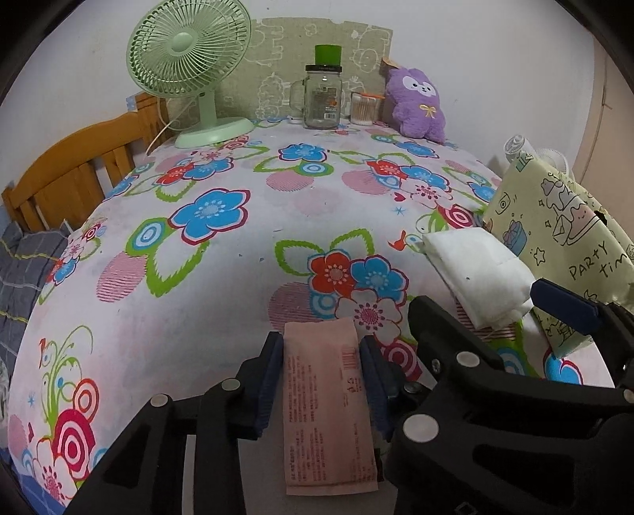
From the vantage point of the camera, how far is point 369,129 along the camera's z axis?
0.46 meters

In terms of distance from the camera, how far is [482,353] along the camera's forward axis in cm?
6.1

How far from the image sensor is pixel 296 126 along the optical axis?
0.45 m

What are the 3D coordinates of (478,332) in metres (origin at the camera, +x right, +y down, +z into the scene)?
(0.106, 0.038, 0.136)

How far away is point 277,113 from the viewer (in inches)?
20.03

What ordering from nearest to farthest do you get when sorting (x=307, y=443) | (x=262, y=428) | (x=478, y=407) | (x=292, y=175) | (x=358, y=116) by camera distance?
1. (x=478, y=407)
2. (x=262, y=428)
3. (x=307, y=443)
4. (x=292, y=175)
5. (x=358, y=116)

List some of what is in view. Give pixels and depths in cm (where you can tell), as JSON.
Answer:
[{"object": "pink flat packet", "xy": [327, 408], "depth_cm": 9.8}, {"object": "glass jar", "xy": [322, 97]}, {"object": "green fan", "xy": [190, 67]}, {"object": "flowered tablecloth", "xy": [222, 254], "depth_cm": 17.6}, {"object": "purple plush toy", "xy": [418, 105], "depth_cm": 41.1}]

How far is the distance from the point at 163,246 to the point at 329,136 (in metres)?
0.35

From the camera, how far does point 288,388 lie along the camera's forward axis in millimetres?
106

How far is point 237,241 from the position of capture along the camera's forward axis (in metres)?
0.19

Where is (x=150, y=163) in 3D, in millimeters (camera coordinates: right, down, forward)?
(-313, -211, 334)

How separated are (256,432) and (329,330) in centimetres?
7.3

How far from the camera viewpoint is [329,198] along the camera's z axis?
0.23 meters

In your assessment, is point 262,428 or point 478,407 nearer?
point 478,407

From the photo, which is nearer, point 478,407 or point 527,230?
point 478,407

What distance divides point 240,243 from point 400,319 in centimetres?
13.1

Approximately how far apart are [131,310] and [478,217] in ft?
1.14

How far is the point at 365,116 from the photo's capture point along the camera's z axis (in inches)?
18.63
